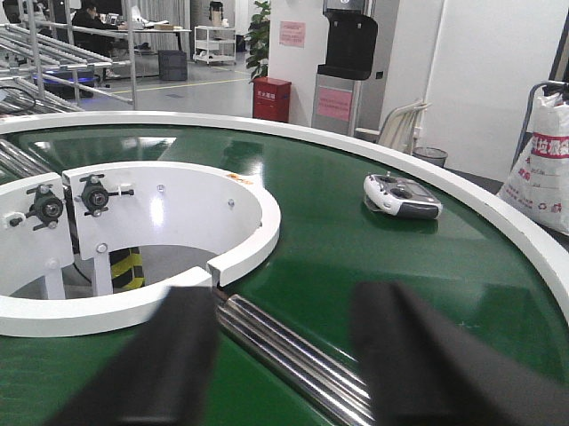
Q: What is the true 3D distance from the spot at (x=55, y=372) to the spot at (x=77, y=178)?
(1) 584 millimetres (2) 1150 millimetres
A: (1)
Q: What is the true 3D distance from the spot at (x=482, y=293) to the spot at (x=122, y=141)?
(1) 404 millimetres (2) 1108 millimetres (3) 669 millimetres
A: (2)
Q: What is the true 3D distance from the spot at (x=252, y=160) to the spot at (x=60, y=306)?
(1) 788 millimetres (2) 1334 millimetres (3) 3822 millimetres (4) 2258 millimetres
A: (1)
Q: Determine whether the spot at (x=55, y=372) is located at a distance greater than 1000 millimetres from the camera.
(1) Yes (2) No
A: (2)
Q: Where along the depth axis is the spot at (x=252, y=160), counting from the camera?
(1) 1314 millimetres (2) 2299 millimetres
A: (1)
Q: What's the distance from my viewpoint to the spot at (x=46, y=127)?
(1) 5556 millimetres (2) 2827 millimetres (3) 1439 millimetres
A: (3)
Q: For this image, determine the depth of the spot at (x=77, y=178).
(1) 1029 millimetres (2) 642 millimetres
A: (1)
